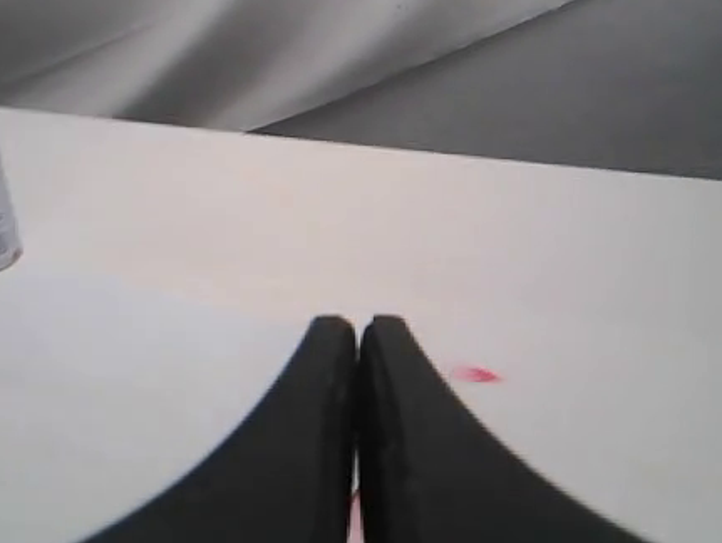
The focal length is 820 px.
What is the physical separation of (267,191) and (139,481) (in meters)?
0.327

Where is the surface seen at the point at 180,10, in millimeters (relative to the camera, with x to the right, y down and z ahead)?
(-233, -334, 1033)

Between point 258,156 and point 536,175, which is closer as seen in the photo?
point 536,175

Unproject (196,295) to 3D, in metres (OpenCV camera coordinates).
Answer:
(-0.110, 0.016, 0.554)

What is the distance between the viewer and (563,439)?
0.419 metres

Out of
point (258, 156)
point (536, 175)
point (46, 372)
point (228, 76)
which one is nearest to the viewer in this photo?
point (46, 372)

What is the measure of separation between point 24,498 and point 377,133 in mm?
712

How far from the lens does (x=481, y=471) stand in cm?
7.8

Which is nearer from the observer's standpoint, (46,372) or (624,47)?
(46,372)

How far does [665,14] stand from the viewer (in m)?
0.830

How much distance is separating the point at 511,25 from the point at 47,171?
508 mm

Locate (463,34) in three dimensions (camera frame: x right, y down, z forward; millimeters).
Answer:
(116, -268, 917)

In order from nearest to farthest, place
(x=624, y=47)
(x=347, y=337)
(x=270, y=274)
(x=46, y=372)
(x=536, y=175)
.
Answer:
(x=347, y=337)
(x=46, y=372)
(x=270, y=274)
(x=536, y=175)
(x=624, y=47)

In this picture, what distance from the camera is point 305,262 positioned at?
22.87 inches

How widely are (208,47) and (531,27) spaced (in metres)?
0.416

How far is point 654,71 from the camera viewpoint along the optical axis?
0.863 metres

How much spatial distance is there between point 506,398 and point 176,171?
1.346 feet

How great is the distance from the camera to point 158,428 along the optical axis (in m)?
0.440

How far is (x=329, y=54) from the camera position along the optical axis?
39.11 inches

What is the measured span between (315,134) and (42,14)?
16.52 inches

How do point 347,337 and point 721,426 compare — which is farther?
point 721,426

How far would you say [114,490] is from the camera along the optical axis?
405 millimetres

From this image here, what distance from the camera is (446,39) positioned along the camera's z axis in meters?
0.927
